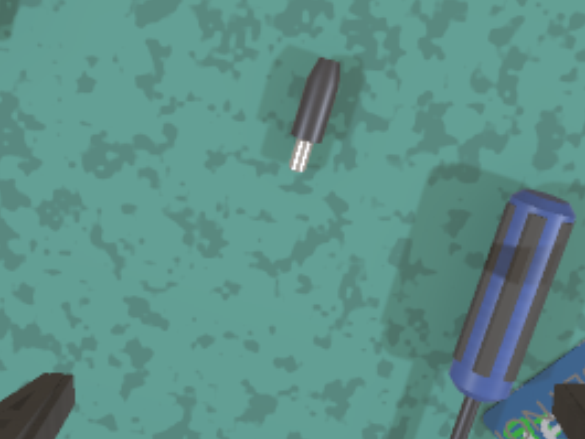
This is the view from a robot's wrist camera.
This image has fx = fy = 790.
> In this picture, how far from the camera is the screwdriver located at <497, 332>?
0.249 m
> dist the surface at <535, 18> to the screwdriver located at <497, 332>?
0.099 m
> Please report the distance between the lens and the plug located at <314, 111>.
0.244 m
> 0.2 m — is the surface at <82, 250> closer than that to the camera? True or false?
false
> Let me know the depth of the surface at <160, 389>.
0.280 m
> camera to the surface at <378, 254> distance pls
0.266 m
